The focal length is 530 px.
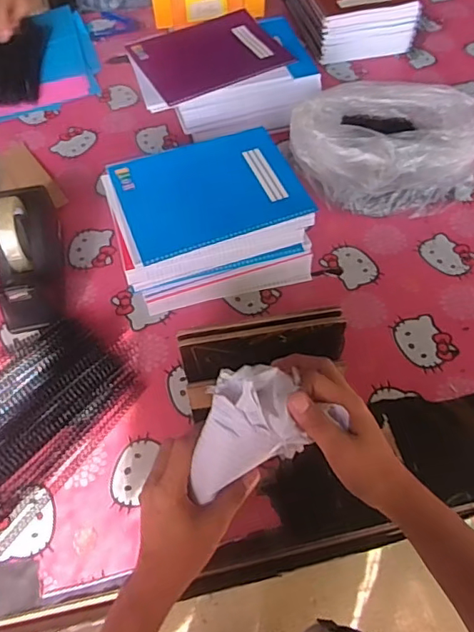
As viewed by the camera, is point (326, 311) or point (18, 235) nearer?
point (326, 311)

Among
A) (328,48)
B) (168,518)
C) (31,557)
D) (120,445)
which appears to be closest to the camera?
(168,518)

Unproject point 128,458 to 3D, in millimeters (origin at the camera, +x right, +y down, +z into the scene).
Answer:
(-136, 178, 671)

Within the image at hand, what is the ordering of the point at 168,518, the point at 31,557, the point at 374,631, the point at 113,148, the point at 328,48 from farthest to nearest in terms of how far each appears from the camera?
the point at 374,631, the point at 328,48, the point at 113,148, the point at 31,557, the point at 168,518

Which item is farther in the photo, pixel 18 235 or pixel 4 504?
pixel 18 235

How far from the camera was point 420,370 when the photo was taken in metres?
0.728

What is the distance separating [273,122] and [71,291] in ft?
1.467

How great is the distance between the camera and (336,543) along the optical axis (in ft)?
1.916

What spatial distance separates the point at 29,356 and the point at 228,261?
0.986 feet

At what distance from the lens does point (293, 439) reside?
1.396 ft

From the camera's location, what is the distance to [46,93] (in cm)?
107.5

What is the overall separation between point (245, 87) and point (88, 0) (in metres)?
0.703

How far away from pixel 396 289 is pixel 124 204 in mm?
426

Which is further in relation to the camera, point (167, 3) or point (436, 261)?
point (167, 3)

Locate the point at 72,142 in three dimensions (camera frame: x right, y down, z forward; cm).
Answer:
(-31.5, -33.3, 100.1)

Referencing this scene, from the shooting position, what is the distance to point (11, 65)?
1085 mm

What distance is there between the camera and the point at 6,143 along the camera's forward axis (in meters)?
0.997

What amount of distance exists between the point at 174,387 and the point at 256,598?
95.8cm

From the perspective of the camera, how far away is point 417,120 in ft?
3.054

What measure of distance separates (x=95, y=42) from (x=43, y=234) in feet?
2.161

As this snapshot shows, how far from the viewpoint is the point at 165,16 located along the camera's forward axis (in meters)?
1.155

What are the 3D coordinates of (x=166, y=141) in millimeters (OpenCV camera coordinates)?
(-135, -337, 999)

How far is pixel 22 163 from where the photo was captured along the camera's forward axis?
3.167 feet
